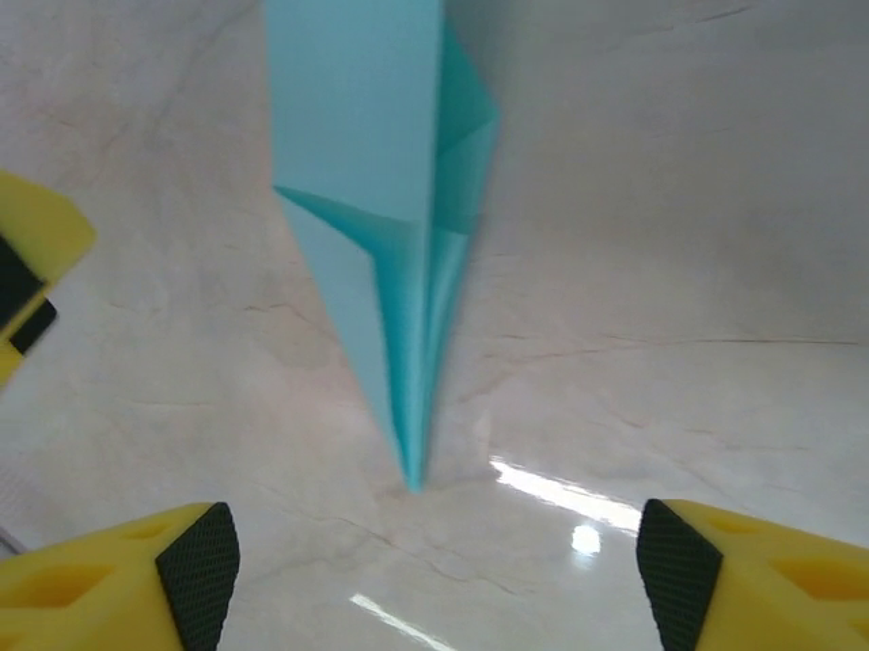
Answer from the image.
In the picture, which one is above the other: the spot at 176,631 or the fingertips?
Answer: the fingertips
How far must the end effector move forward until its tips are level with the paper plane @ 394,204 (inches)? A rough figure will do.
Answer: 5
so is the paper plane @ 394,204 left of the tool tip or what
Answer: yes
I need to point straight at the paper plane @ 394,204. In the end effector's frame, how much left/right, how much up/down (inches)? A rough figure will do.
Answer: left: 1 / up: 1
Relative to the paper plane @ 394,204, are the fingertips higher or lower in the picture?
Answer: lower
